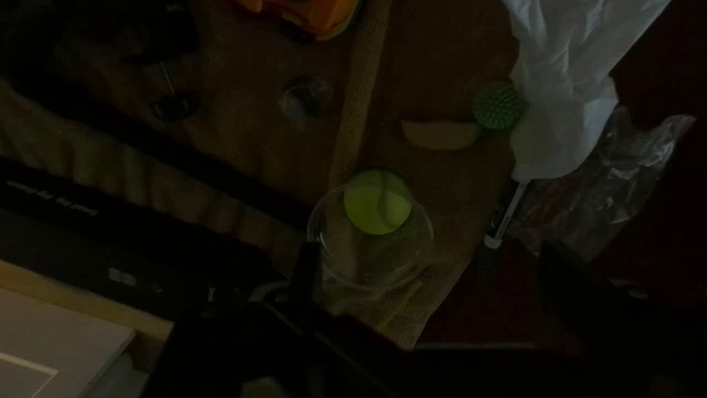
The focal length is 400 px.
Is the x-value of the green spiky ball @ (499,104) larger than that of the tennis ball @ (376,202) in the image?
Yes.
To move the view from the green spiky ball @ (499,104) over to the tennis ball @ (376,202), should the camera pan left or right?
Left.
